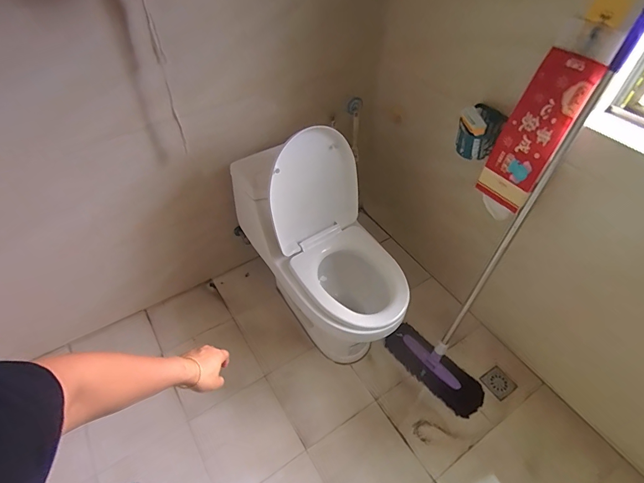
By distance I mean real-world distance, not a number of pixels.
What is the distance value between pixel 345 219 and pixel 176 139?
2.086 ft

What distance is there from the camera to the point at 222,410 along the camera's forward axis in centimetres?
135.8

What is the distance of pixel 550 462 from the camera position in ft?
4.181

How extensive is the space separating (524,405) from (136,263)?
5.403ft

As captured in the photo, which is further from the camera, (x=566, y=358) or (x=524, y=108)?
(x=566, y=358)

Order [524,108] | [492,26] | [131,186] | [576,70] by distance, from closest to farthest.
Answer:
1. [576,70]
2. [524,108]
3. [131,186]
4. [492,26]

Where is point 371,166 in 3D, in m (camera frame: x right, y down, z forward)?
(0.249, -0.375, 1.824)

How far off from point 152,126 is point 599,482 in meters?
1.885

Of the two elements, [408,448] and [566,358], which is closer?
[408,448]

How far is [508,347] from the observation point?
156.5 cm

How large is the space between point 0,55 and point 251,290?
3.815 feet

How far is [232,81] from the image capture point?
1.206 meters

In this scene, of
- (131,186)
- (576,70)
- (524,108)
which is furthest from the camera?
(131,186)

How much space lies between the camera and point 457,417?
135.4 cm

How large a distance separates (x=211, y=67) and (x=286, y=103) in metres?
0.306

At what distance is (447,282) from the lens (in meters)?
1.782

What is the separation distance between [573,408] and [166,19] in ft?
6.123

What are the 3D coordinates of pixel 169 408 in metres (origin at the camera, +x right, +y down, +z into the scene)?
(-0.559, 0.613, 1.339)

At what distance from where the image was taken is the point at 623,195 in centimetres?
124.0

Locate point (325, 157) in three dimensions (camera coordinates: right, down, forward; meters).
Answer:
(0.011, -0.274, 1.194)

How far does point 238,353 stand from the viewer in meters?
1.504

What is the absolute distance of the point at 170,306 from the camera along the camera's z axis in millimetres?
1661
